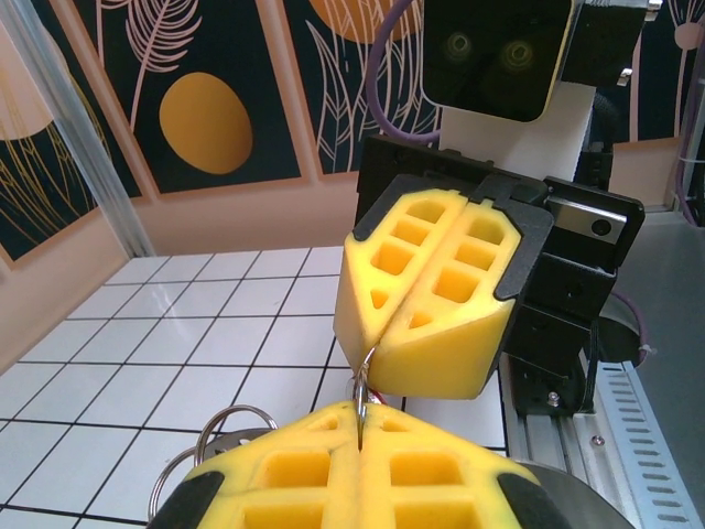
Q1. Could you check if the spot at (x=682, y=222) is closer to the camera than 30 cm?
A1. no

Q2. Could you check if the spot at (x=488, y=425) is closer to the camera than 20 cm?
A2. no

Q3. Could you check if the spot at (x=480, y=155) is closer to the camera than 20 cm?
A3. yes

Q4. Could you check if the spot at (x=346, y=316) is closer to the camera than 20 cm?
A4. yes

